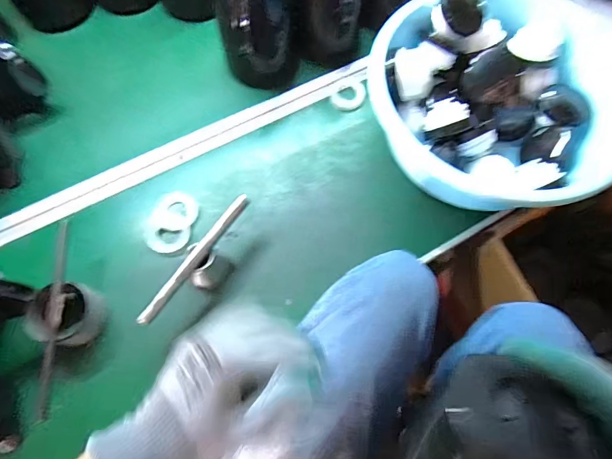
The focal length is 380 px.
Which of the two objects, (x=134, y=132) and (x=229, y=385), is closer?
(x=229, y=385)

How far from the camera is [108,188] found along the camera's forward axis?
59.0 centimetres

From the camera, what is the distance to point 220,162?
62.5 cm

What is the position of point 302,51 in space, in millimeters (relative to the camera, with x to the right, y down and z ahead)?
(-5, -314, 665)

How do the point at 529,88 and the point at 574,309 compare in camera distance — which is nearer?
the point at 529,88

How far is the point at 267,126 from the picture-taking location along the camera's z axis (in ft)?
2.140

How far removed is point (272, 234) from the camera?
57.9 cm

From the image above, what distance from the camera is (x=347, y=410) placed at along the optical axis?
0.376 meters

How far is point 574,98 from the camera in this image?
0.592m

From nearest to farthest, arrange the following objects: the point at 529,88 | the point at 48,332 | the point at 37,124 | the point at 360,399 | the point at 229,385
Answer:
the point at 229,385 → the point at 360,399 → the point at 48,332 → the point at 529,88 → the point at 37,124

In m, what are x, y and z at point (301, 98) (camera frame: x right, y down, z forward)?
(-0.008, -0.231, 0.664)

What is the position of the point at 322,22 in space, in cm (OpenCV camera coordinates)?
(2.9, -35.3, 64.1)

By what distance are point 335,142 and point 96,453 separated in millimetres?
510

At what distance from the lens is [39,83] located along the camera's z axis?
0.651 meters

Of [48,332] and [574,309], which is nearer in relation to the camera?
[48,332]

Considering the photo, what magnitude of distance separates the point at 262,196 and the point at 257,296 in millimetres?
152

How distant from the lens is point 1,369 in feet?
1.671

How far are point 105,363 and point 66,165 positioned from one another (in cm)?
37.1

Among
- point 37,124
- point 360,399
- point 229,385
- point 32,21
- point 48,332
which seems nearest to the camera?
point 229,385

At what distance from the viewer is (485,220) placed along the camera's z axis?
55.6 centimetres

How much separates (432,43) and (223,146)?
369 mm

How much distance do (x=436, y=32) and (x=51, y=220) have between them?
642 millimetres

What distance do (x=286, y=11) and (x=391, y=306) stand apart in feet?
1.631
